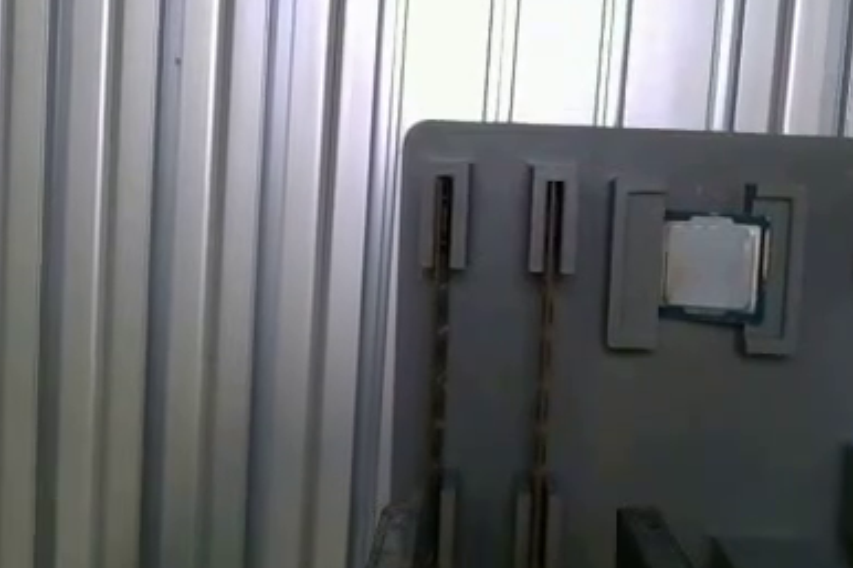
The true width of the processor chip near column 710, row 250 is 32 millimeters.
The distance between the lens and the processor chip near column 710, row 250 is 294 millimeters.
